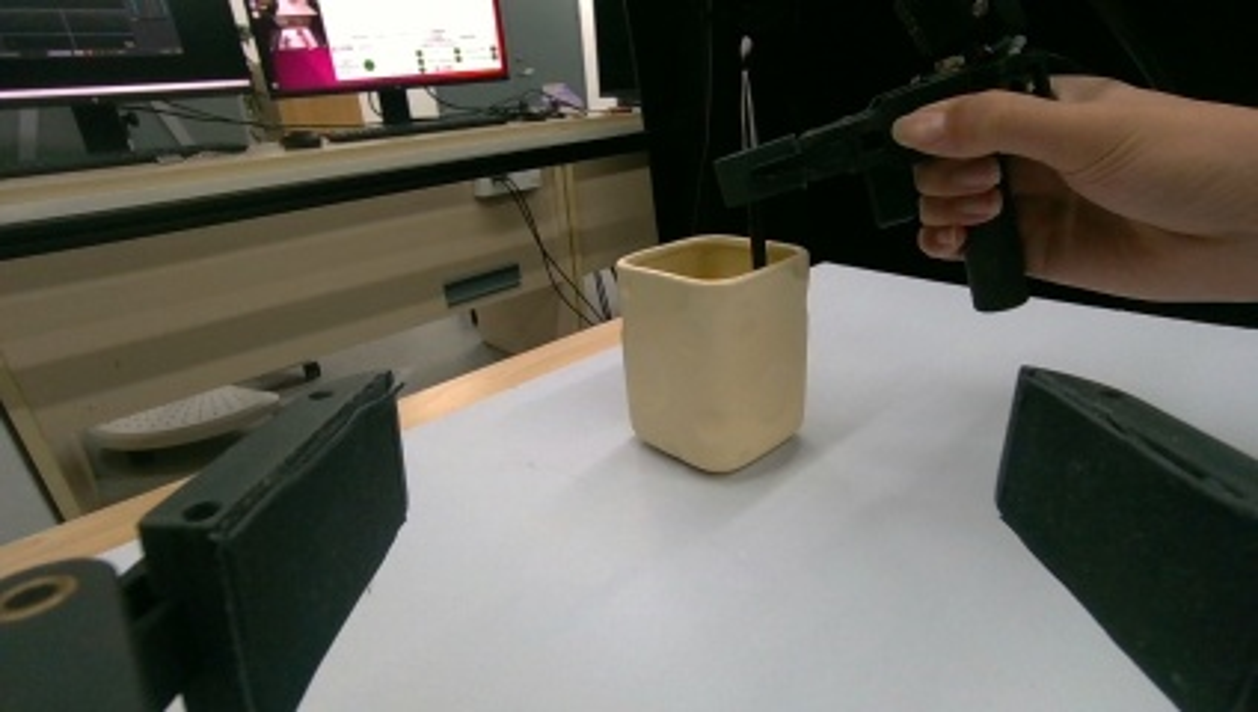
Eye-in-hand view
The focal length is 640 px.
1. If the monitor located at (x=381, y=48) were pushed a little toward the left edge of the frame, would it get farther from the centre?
Yes.
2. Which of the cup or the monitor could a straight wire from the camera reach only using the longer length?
The monitor.
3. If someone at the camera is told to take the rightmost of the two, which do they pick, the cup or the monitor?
The cup.
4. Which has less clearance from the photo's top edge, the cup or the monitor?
The monitor.
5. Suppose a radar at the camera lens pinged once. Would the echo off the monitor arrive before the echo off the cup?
No.
